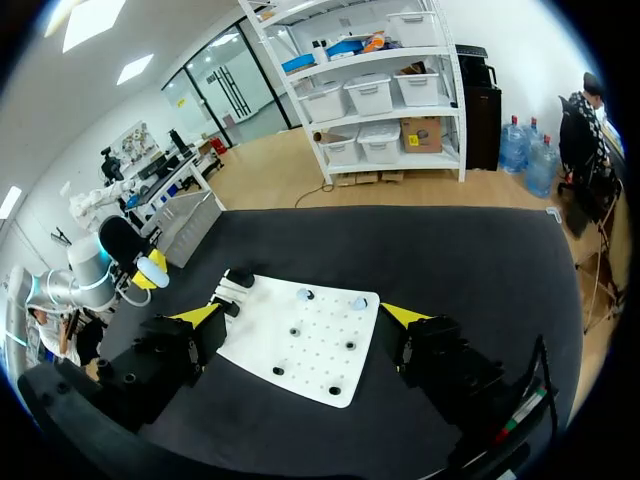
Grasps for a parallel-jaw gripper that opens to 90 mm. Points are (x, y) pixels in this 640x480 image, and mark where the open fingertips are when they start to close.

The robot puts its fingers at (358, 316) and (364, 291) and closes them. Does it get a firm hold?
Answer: Yes

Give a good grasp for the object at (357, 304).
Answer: [[356, 314], [362, 292]]

